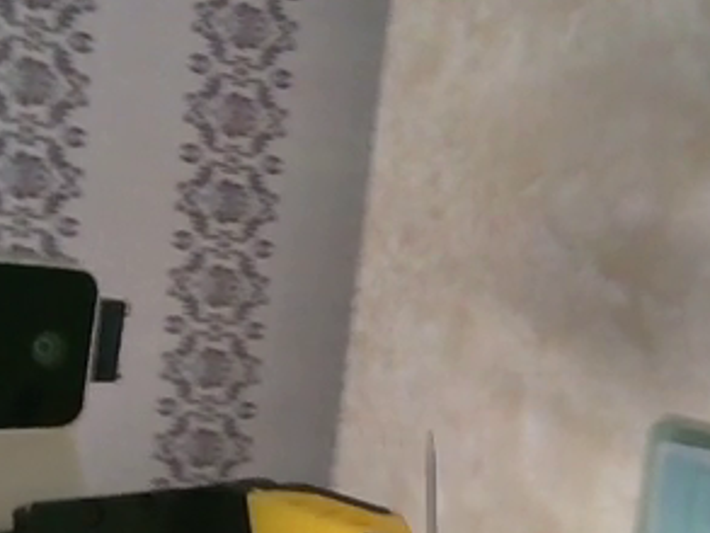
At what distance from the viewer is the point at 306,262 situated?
2.312 ft

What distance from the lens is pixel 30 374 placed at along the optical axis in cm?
23.8

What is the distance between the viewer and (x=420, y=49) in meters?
0.556

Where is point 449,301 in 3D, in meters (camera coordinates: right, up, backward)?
(0.048, -0.018, -0.479)

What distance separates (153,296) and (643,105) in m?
0.420

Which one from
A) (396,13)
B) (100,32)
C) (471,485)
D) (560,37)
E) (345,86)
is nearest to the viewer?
(560,37)

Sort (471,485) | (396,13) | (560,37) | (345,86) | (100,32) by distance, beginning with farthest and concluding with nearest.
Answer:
(345,86) > (100,32) > (396,13) > (471,485) > (560,37)

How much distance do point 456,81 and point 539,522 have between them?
0.237 m

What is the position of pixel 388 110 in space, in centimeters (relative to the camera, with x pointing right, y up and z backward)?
(2.2, 9.4, -59.5)

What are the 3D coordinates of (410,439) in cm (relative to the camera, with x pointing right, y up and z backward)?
(3.0, -9.4, -50.8)

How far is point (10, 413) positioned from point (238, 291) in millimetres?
457

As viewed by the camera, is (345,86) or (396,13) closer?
(396,13)

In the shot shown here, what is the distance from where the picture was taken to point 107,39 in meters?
0.650

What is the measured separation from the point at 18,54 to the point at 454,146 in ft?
1.002

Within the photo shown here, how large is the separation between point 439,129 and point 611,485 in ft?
0.802

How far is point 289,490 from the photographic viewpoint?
0.839 ft

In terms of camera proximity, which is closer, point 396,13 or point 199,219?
point 396,13

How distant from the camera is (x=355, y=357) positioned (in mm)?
611

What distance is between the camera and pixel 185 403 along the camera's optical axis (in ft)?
2.258

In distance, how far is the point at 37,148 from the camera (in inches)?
25.30

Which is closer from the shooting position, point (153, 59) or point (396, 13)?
point (396, 13)

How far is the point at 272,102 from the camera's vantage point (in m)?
0.686
